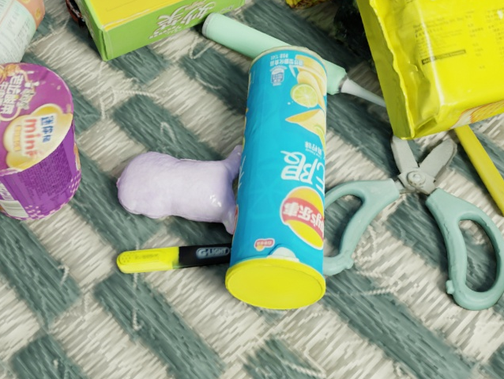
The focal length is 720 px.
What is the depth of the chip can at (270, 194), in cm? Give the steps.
Edges: (276, 48), (275, 309)
Real size across the line of sight ≈ 20.6 cm
Apparent size = √((276 - 275)² + (309 - 48)²) = 261 px
Depth = focal length · real size / apparent size = 720 · 20.6 / 261 = 56.8 cm
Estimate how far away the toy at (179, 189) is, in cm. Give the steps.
Edges: (117, 192), (234, 192)
Real size across the line of sight ≈ 9.7 cm
Apparent size = 234 - 117 = 117 px
Depth = focal length · real size / apparent size = 720 · 9.7 / 117 = 59.7 cm
